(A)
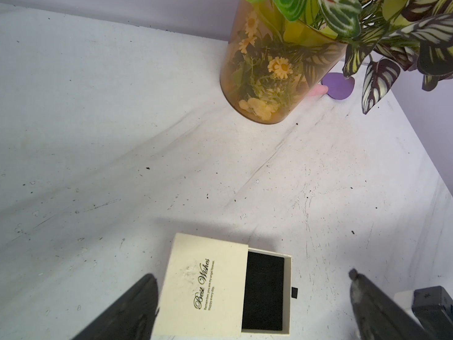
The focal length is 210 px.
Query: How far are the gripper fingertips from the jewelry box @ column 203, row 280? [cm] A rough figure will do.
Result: 13
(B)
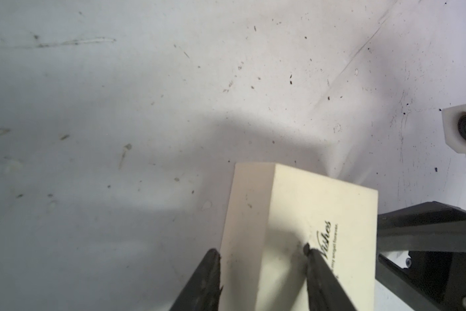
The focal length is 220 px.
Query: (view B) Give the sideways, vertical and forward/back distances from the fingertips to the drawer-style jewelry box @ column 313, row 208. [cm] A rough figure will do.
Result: 2 right, then 1 up, then 1 forward
